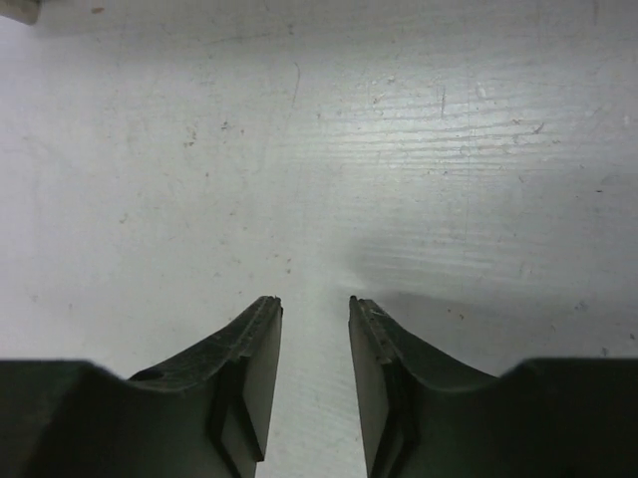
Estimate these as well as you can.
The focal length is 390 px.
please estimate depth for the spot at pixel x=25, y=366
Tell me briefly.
Looks like 0.033 metres.
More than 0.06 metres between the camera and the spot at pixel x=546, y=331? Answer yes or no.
yes
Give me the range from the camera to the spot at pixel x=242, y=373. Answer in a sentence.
The depth is 0.082 metres.
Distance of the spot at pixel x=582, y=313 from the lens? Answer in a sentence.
I'd say 0.138 metres.
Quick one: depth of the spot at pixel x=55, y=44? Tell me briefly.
Close to 0.266 metres.
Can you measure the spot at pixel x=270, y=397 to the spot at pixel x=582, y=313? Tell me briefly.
approx 0.113 metres
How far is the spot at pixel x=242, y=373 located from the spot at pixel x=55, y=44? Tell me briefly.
Looks like 0.295 metres.
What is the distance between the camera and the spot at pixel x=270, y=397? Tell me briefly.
Roughly 0.131 metres.
